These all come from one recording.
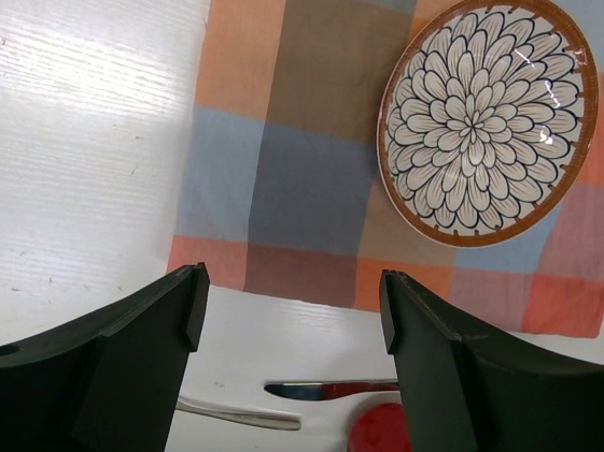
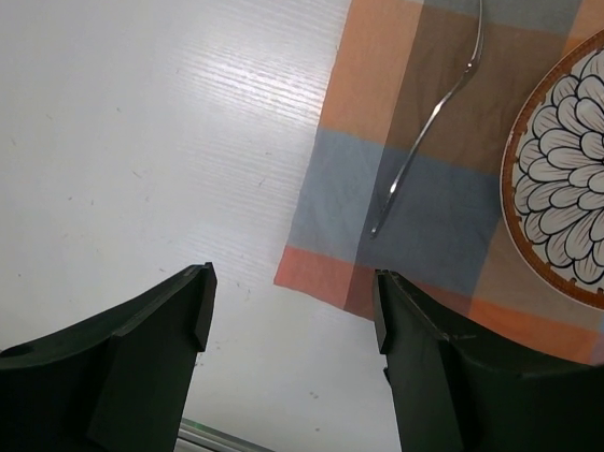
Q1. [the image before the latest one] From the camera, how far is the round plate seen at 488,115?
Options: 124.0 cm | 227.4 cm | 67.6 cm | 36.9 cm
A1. 36.9 cm

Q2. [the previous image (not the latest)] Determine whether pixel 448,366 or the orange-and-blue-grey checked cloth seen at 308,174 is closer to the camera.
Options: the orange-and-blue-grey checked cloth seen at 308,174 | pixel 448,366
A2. pixel 448,366

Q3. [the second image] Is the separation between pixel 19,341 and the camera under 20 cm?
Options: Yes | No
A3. No

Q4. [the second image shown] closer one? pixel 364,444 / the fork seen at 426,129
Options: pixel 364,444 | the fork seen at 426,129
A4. the fork seen at 426,129

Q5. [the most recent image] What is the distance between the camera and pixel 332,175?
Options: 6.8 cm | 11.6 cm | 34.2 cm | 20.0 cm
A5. 34.2 cm

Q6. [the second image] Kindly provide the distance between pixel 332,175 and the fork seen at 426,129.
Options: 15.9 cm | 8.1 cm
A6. 8.1 cm

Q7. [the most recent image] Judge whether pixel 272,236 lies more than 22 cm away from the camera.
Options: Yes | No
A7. Yes

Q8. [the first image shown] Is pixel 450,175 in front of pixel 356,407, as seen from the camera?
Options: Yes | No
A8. Yes

